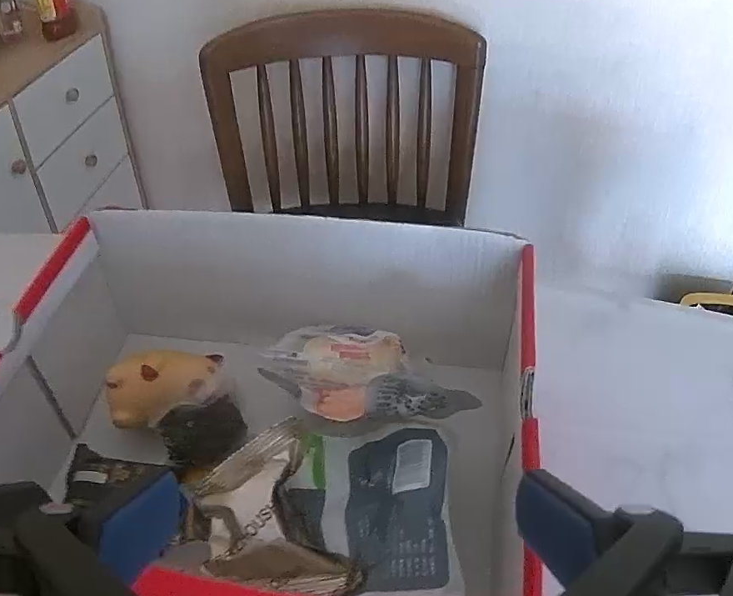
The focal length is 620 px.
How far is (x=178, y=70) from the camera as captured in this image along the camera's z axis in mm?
1070

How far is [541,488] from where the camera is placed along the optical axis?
0.12 meters

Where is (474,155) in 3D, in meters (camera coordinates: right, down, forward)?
(0.197, -0.261, 1.104)

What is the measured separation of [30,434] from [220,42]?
740 mm

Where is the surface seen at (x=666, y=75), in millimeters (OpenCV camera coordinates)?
(513, -385, 925)

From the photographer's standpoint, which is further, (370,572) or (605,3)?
(605,3)

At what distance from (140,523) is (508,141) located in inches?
41.91

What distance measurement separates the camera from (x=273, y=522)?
26.7cm

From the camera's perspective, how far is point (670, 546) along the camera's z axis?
7.7 cm

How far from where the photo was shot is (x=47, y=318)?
32.6cm

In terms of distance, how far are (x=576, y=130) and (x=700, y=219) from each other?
0.33m

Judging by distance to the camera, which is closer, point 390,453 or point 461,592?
point 461,592

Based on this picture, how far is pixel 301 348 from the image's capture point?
1.128ft

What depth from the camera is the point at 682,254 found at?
1.16 metres

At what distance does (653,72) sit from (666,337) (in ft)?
2.30

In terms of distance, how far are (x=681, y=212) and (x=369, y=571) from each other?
1.08 meters

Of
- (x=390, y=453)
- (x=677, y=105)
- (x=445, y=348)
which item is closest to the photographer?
(x=390, y=453)

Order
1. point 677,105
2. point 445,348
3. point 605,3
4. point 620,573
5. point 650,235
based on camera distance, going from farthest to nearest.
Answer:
point 650,235 → point 677,105 → point 605,3 → point 445,348 → point 620,573

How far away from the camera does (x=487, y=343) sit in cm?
38.7

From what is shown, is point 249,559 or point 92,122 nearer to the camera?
point 249,559

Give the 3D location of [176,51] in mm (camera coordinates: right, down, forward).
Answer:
(-347, -459, 1043)

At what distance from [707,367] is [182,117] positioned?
1.03m

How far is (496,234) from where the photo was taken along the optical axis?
13.14 inches
